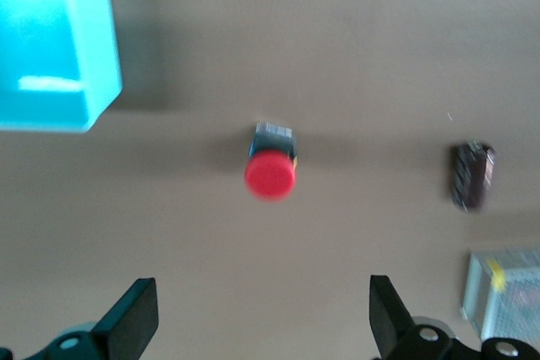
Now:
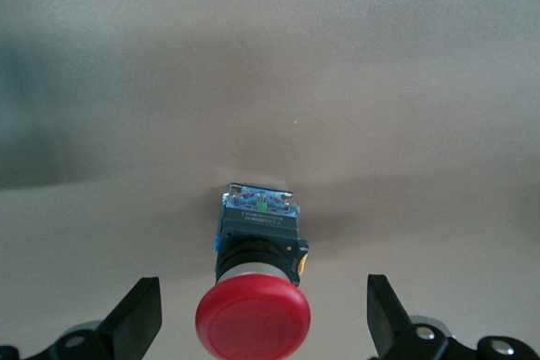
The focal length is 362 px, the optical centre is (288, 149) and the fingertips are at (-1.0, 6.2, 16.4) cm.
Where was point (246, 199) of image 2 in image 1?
[268, 129]
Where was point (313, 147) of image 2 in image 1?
[307, 108]
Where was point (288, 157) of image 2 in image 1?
[293, 111]
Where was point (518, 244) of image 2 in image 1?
[418, 182]
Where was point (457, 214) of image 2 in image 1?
[384, 160]
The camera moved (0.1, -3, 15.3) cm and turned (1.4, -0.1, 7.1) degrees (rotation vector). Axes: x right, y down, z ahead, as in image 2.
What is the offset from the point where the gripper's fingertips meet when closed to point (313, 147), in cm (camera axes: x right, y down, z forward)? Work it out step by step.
In image 1: (307, 108)
Lens distortion: small
With the camera's turn undone = (307, 108) rotated by (-1.4, 0.1, -7.1) degrees = (303, 115)
Shift in y = 115 - 147 = -32 px
Pixels from centre = 115 - 149 = -34 px
Depth = (focal length * move down - pixels from centre * move ahead) / shift = (362 * (-3) - (-34) * 15.3) / (-32) = (-1086 - (-520.2)) / (-32) = -565.8 / (-32) = 17.7 cm
Right of the camera = (x - centre x) * depth / focal length = (313 - 288) * 17.7 / 362 = 1.2 cm
Down from the camera = (y - centre y) * depth / focal length = (147 - 149) * 17.7 / 362 = -0.1 cm
Offset = (right, down, depth) - fingertips = (1.2, -0.1, 17.7) - (-1.0, 6.2, 16.4) = (2.2, -6.3, 1.3) cm
Would the fingertips close on that exact spot? no
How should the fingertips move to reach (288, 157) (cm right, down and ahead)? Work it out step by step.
In image 1: (293, 111)
Lens distortion: small
With the camera's turn undone = (293, 111) rotated by (-1.4, 0.1, -7.1) degrees = (289, 120)
Shift in y = 120 - 157 = -37 px
Pixels from centre = 120 - 149 = -29 px
Depth = (focal length * move down - pixels from centre * move ahead) / shift = (362 * (-3) - (-29) * 15.3) / (-37) = (-1086 - (-443.7)) / (-37) = -642.3 / (-37) = 17.4 cm
Right of the camera = (x - centre x) * depth / focal length = (288 - 288) * 17.4 / 362 = 0.0 cm
Down from the camera = (y - centre y) * depth / focal length = (157 - 149) * 17.4 / 362 = 0.4 cm
Offset = (right, down, depth) - fingertips = (0.0, 0.4, 17.4) - (-1.0, 6.2, 16.4) = (1.0, -5.8, 1.0) cm
Would the fingertips close on that exact spot? no
